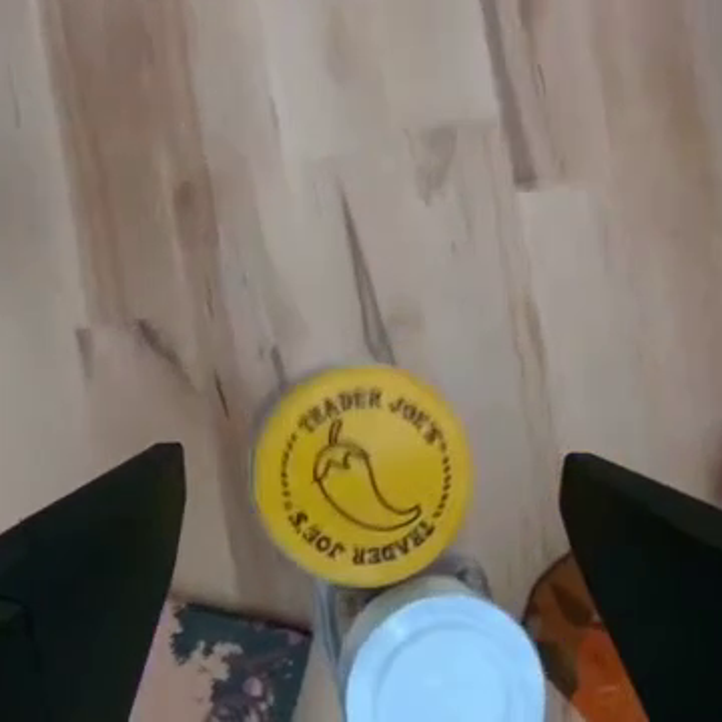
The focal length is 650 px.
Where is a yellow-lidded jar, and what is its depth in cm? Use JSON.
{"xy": [359, 464], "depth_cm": 13.9}
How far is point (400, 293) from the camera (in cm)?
25.4
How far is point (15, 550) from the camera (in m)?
0.068
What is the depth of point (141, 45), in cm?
24.9
